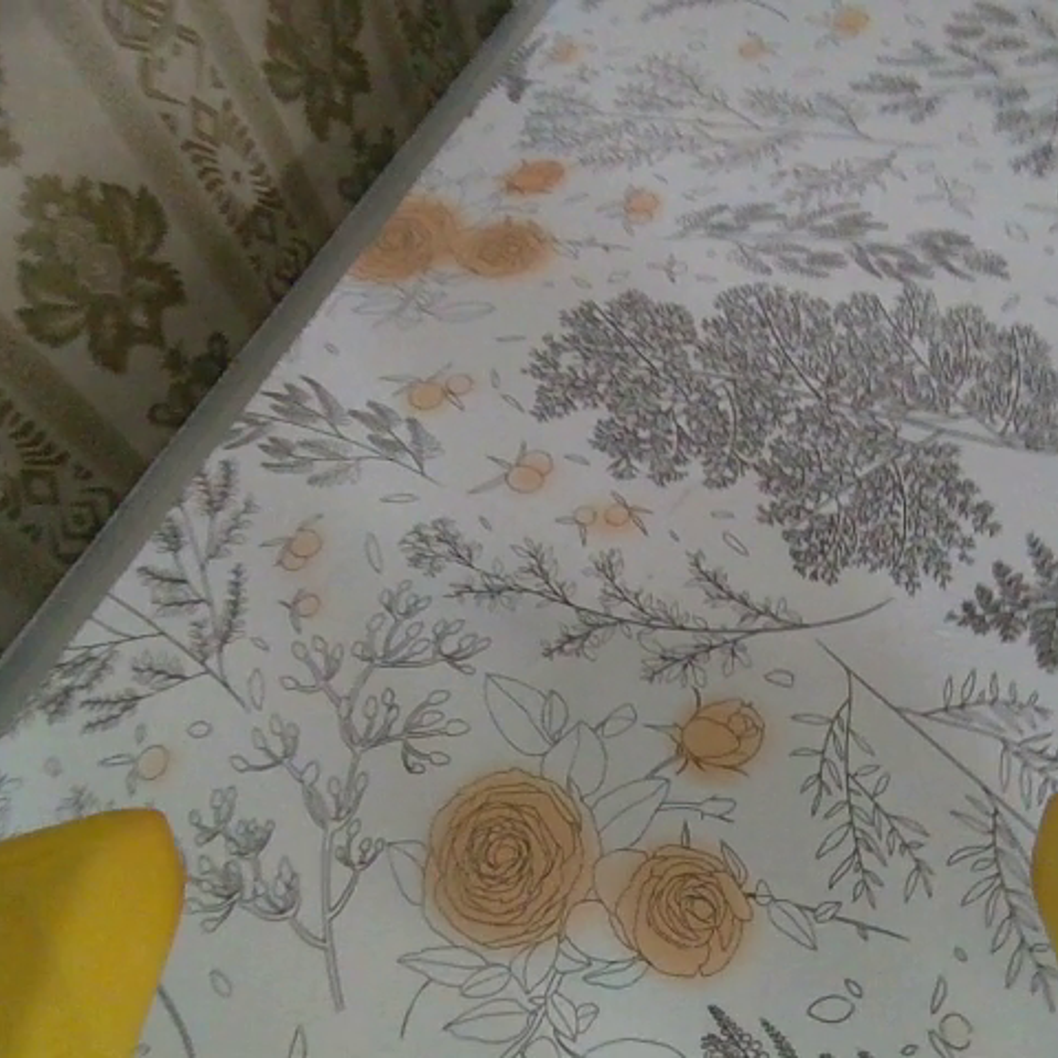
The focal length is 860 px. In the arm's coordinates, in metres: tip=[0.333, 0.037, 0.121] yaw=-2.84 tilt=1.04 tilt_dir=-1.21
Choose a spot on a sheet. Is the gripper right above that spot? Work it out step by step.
Sheet: pixel (752, 494)
Where the gripper would land: (656, 967)
Gap right in the picture ≈ 0.033 m
Gap up in the picture ≈ 0.116 m
Picture right, in the arm's axes = (cos(yaw), sin(yaw)) = (cos(-2.84), sin(-2.84)) = (-0.955, -0.297)
Picture up, in the arm's axes = (-sin(yaw), cos(yaw)) = (0.297, -0.955)
Move = gap right × picture right + gap up × picture up = 0.033 × (-0.955, -0.297) + 0.116 × (0.297, -0.955) = (0.003, -0.121) m
New position = tip + move = (0.333, 0.037) + (0.003, -0.121) = (0.336, -0.084) m
Distance to move = √(0.003² + (-0.121)²) = 0.121 m
Lined up (within 0.02 m)? 0.121 ≥ 0.02, so no
